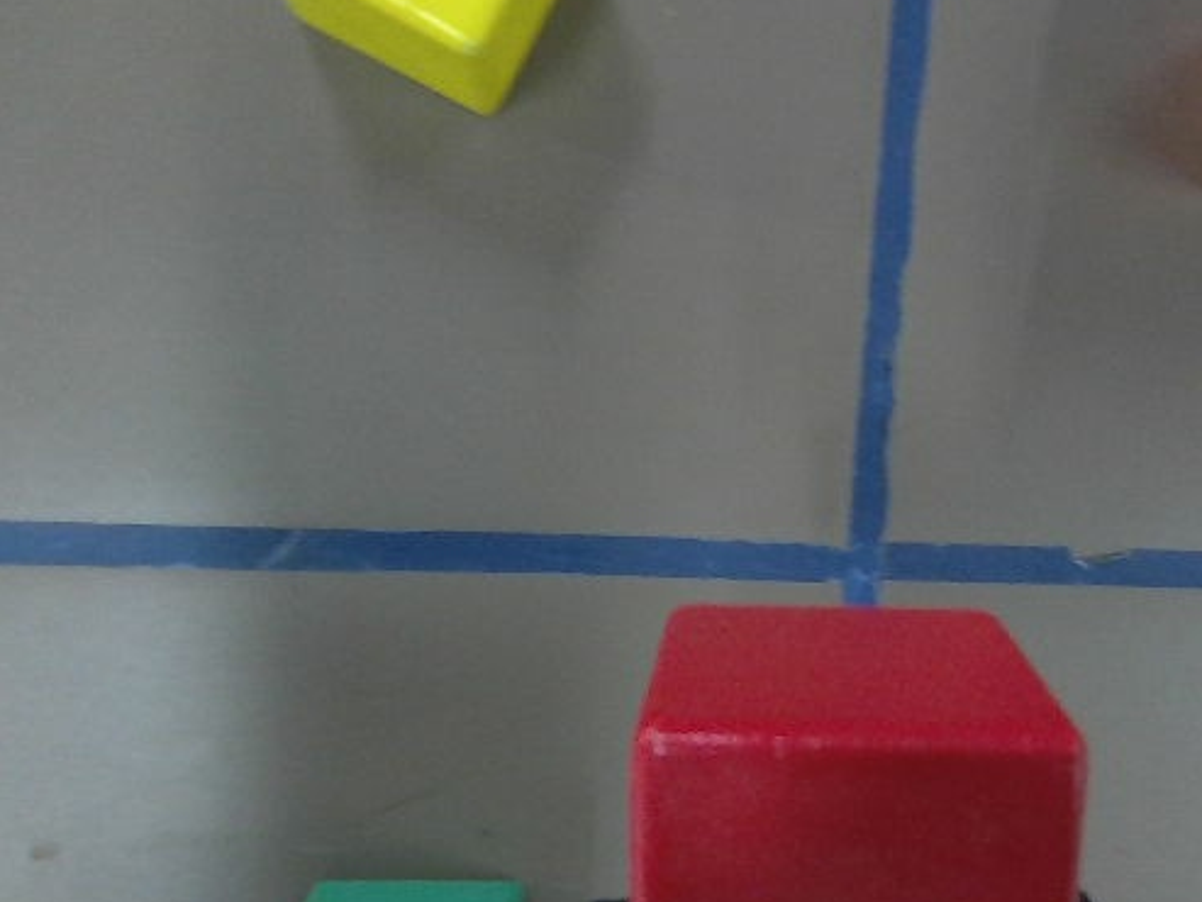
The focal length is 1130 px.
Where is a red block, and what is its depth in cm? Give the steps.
Location: (859, 778)
Endpoints: (633, 861), (1077, 872)
Span in the image = √((1077 − 633)² + (872 − 861)²) = 444 px
True span ≈ 5.0 cm
Depth = focal length × true span / span in the image = 1130 × 5.0 / 444 = 12.7 cm
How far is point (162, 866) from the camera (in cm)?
26.1
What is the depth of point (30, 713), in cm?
25.3
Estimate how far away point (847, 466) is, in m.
0.270
